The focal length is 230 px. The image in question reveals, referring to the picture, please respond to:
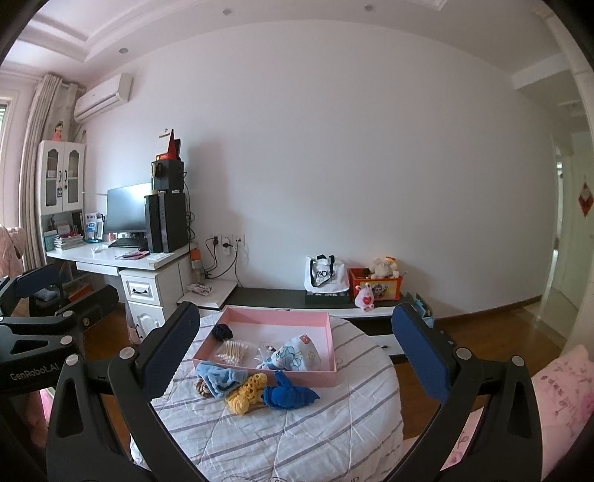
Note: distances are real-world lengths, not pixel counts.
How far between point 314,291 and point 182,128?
1.603 meters

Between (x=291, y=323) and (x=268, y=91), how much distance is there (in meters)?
1.573

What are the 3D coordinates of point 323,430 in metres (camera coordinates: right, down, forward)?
(0.048, 0.315, 0.278)

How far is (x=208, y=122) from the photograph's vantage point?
58.96 inches

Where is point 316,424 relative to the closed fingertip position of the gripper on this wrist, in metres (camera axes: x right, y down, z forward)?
(0.036, 0.276, 0.164)

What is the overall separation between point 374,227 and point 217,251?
3.807 feet

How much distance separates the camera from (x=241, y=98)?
57.12 inches

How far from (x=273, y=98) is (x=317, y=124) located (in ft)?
1.260

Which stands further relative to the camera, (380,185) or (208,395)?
(380,185)

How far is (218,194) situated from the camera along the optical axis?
158.4 cm

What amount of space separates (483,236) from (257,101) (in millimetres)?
2158

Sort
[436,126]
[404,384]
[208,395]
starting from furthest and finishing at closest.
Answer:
[436,126], [404,384], [208,395]

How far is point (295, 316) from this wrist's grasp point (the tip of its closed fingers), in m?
0.523

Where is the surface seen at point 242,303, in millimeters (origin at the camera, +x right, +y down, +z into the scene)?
(-341, 418, 1435)

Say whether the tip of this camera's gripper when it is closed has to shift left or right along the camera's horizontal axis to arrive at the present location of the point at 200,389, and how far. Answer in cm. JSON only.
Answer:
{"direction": "left", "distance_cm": 18.2}

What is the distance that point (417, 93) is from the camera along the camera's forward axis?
133.6 centimetres

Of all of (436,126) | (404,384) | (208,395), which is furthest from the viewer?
(436,126)

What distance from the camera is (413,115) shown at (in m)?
1.378

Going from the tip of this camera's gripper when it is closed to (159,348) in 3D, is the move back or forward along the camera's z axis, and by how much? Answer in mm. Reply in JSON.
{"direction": "back", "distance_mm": 60}

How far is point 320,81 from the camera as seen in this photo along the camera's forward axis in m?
1.390

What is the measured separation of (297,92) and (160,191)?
1175 millimetres

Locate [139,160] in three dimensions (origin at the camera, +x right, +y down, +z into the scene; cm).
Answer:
(-135.6, -69.7, 158.8)

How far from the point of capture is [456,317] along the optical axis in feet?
5.407

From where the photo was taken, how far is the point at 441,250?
154.6 cm

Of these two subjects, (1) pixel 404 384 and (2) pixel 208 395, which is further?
(1) pixel 404 384

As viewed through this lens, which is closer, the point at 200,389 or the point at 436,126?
the point at 200,389

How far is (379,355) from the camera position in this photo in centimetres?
47.8
